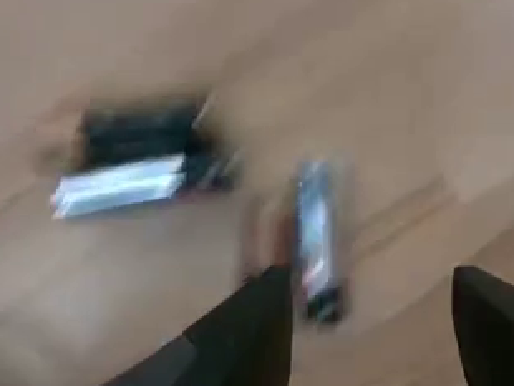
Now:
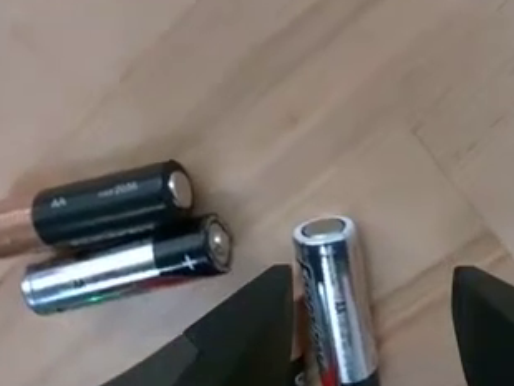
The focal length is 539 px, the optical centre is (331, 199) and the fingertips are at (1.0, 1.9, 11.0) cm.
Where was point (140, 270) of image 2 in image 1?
[159, 189]
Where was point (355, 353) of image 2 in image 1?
[327, 268]
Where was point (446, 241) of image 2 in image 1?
[411, 181]
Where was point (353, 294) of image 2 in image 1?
[334, 219]
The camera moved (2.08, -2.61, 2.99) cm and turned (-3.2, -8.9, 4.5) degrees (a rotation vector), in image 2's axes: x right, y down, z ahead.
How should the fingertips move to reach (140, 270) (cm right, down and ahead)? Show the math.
In image 1: (159, 189)
Lens distortion: small
With the camera's turn undone = (159, 189) rotated by (3.2, 8.9, -4.5) degrees = (246, 170)
Disparity in x = 246 - 140 = 106 px
Pixels from centre = 246 - 331 = -85 px
Depth = (focal length * move right - pixels from centre * move ahead) / disparity = (539 * 2.08 - (-85) * 2.99) / 106 = (1121.12 - (-254.15)) / 106 = 1375.27 / 106 = 13.0 cm
Right of the camera = (x - centre x) * depth / focal length = (140 - 331) * 13.0 / 539 = -4.6 cm
Down from the camera = (y - centre y) * depth / focal length = (270 - 199) * 13.0 / 539 = 1.7 cm
From the fingertips = (right, down, depth) - fingertips = (-4.6, 1.7, 13.0) - (1.0, 1.9, 11.0) = (-5.6, -0.2, 2.0) cm
Between the fingers? no
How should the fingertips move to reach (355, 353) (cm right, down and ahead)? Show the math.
In image 1: (327, 268)
Lens distortion: small
With the camera's turn undone = (327, 268) rotated by (3.2, 8.9, -4.5) degrees = (415, 235)
Disparity in y = 235 - 353 = -118 px
Pixels from centre = 235 - 199 = 36 px
Depth = (focal length * move down - pixels from centre * move ahead) / disparity = (539 * (-2.61) - 36 * 2.99) / (-118) = (-1406.79 - 107.64) / (-118) = -1514.43 / (-118) = 12.8 cm
Right of the camera = (x - centre x) * depth / focal length = (355 - 331) * 12.8 / 539 = 0.6 cm
Down from the camera = (y - centre y) * depth / focal length = (353 - 199) * 12.8 / 539 = 3.7 cm
From the fingertips = (right, down, depth) - fingertips = (0.6, 3.7, 12.8) - (1.0, 1.9, 11.0) = (-0.4, 1.8, 1.8) cm
Between the fingers? no
